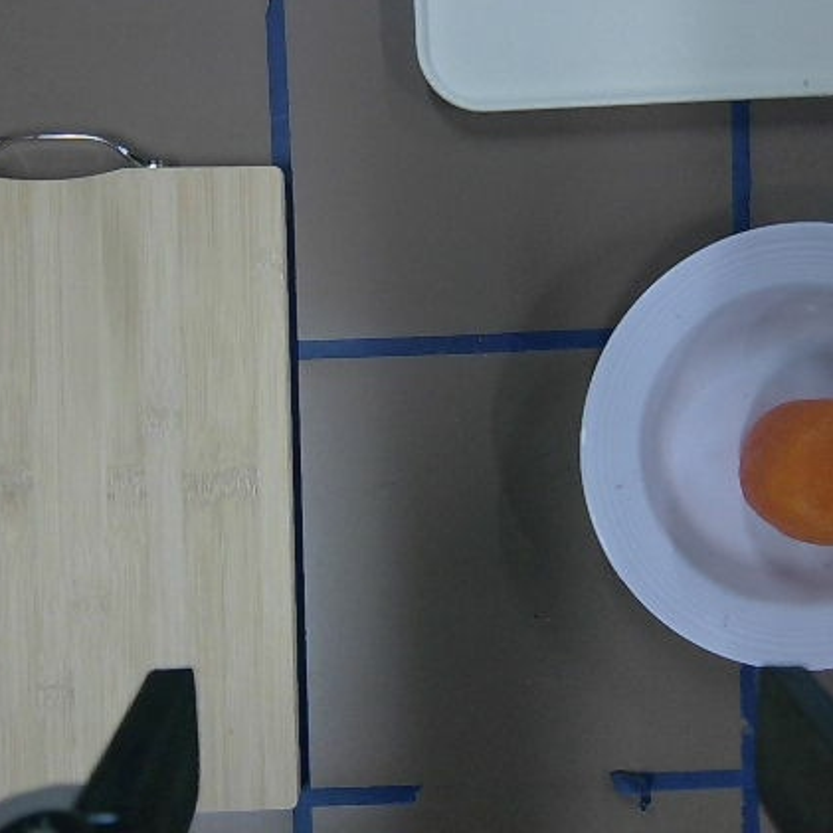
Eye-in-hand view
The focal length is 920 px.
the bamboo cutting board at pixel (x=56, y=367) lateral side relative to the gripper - left
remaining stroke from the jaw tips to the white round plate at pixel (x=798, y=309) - 319 mm
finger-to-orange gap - 314 mm
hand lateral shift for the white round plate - 191 mm right
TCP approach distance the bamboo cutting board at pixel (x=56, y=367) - 315 mm
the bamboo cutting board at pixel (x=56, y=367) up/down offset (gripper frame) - 19 mm up
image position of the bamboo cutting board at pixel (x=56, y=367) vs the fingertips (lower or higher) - higher
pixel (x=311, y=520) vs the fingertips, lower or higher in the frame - higher
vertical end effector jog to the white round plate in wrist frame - 49 mm up
